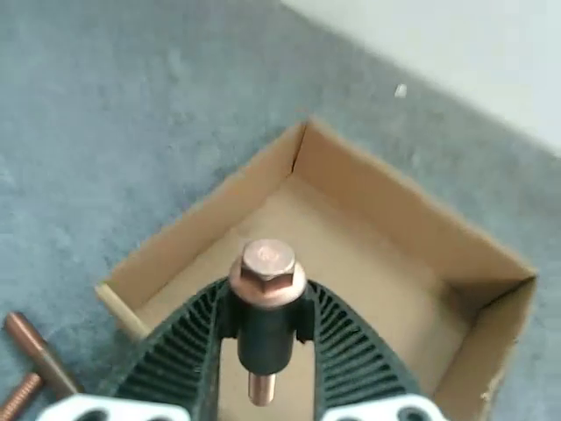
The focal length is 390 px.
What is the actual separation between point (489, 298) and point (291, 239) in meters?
0.125

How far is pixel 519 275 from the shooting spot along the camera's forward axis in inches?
8.61

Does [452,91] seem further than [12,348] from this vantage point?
Yes

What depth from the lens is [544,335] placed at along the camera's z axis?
0.816ft

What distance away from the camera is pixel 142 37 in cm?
35.0

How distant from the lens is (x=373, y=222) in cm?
27.1

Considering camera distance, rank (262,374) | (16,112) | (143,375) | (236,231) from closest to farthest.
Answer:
(143,375) → (262,374) → (236,231) → (16,112)

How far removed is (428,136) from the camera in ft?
1.095

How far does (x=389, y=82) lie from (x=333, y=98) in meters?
0.063

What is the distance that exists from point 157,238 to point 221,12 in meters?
0.291

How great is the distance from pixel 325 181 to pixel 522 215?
0.512 ft

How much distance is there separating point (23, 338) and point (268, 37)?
0.316 meters

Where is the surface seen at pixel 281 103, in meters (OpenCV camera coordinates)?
(-0.007, -0.090, 0.331)

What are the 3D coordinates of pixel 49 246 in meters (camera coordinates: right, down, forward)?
(-0.139, 0.020, 0.229)

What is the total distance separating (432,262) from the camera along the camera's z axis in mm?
260

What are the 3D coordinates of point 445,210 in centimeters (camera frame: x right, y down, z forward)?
(9.0, 0.0, 22.9)

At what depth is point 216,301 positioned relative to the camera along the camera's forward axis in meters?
0.108

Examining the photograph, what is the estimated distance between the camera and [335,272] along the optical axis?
247 millimetres

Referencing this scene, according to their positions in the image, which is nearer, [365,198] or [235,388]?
[235,388]

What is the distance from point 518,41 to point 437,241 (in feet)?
0.604

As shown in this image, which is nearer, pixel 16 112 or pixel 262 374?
pixel 262 374

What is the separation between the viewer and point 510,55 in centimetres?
31.8

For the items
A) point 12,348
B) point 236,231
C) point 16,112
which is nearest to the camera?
point 12,348
